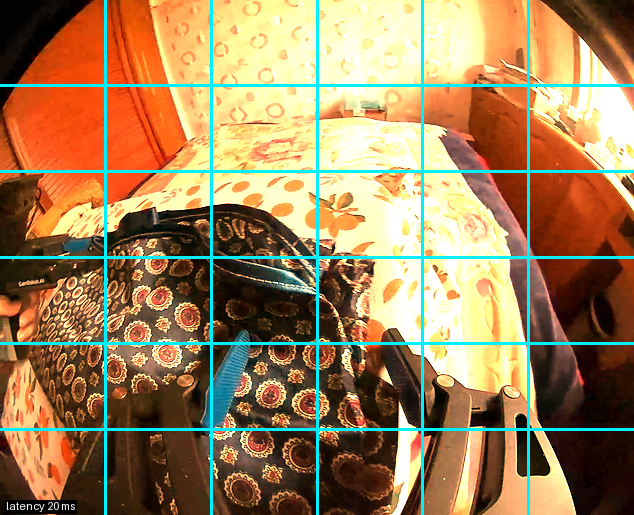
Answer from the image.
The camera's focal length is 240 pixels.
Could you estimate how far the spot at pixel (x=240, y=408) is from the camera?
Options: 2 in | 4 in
4 in
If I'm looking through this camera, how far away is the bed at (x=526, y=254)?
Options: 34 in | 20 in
20 in
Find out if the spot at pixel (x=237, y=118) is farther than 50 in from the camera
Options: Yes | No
Yes
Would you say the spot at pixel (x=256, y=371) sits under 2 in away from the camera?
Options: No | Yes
No
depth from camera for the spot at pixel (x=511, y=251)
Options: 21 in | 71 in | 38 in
21 in
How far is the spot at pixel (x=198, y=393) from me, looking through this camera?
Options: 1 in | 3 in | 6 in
3 in
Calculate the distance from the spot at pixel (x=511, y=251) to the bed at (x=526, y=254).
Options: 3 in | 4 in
3 in
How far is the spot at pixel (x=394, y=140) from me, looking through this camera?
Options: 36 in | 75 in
36 in
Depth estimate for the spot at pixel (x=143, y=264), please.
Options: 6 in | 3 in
6 in
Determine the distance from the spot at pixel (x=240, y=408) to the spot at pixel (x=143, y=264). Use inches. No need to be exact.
5 in
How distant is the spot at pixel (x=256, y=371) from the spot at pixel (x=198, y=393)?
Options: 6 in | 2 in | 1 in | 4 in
2 in
